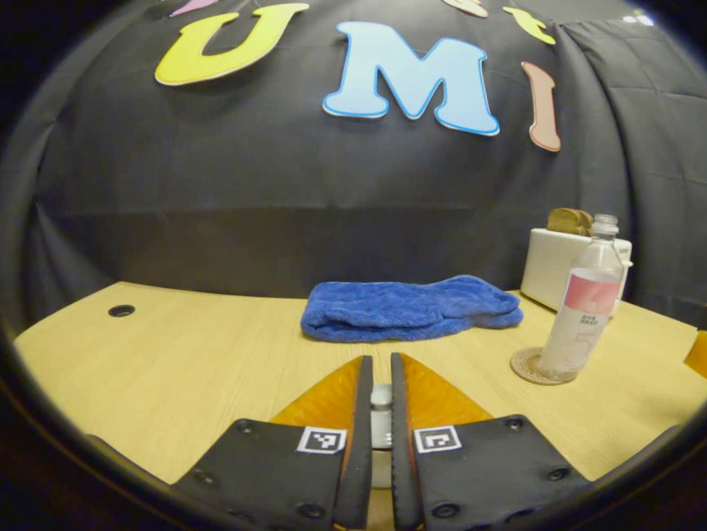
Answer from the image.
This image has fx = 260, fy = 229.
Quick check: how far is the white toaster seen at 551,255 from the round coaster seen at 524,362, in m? Around 0.29 m
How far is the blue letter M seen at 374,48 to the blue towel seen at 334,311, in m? Around 0.61 m
